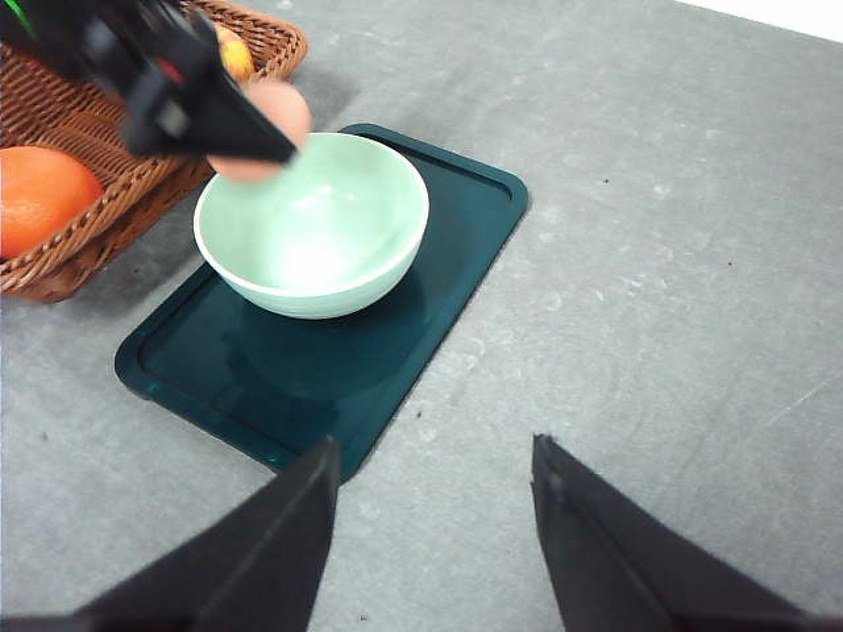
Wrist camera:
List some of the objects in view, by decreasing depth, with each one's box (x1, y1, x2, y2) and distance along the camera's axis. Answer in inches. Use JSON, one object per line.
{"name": "brown wicker basket", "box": [0, 0, 307, 302], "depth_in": 17.9}
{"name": "yellow fruit", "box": [215, 24, 254, 83], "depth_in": 16.7}
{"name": "light green bowl", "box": [194, 133, 428, 319], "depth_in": 15.5}
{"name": "orange fruit", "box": [0, 146, 103, 258], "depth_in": 13.8}
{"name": "dark green tray", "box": [115, 125, 528, 479], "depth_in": 13.6}

